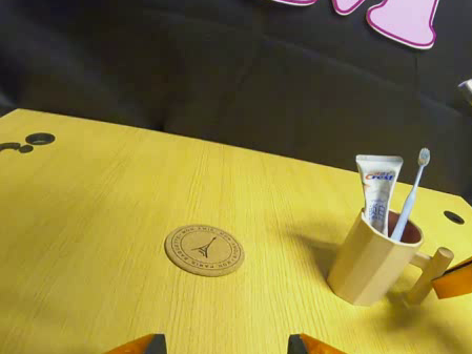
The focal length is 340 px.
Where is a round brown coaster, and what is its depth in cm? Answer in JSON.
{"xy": [205, 250], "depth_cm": 37.7}
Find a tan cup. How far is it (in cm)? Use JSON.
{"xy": [373, 258], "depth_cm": 31.5}
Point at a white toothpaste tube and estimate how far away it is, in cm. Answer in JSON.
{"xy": [377, 166], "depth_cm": 32.9}
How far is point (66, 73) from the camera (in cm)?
53.7
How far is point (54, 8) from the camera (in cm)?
43.9
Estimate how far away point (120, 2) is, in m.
0.450
